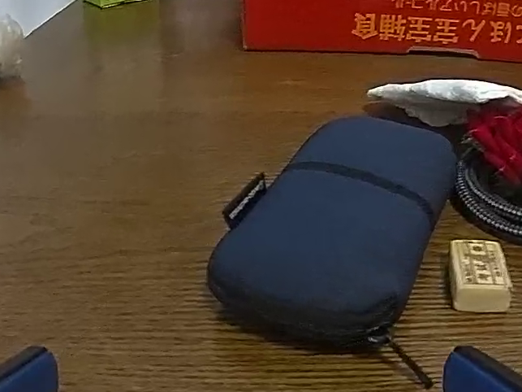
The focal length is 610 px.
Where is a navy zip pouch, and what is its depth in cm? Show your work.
Pixel: (336, 222)
Edge pixels: (244, 190), (422, 261)
Span in the image = √((422 - 244)² + (261 - 190)²) = 192 px
Real span ≈ 7.3 cm
Distance from the camera = focal length · real span / span in the image = 610 · 7.3 / 192 = 23.2 cm
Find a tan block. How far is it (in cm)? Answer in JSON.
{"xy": [478, 275], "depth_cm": 21.6}
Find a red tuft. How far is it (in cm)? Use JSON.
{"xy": [506, 137], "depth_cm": 26.4}
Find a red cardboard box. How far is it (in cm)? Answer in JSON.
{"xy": [425, 10], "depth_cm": 44.5}
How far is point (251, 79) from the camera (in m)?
0.429
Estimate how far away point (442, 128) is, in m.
0.351
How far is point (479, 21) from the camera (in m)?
0.445
